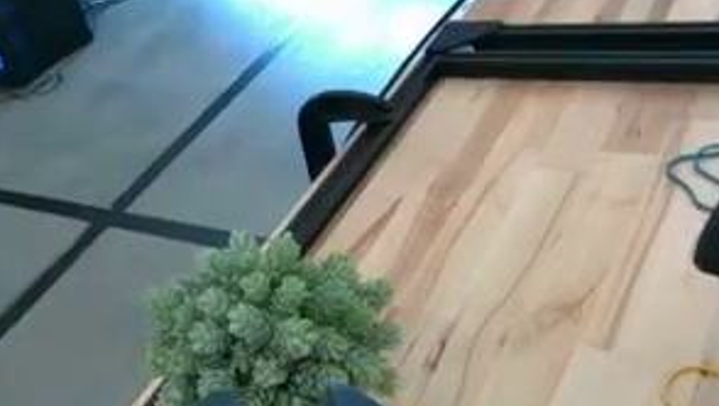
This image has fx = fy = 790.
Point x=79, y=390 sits 1.79 metres from the camera.
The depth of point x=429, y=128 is 0.79 metres.
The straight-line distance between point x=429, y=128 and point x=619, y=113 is 0.16 metres.
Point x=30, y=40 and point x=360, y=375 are 3.39 metres apart.
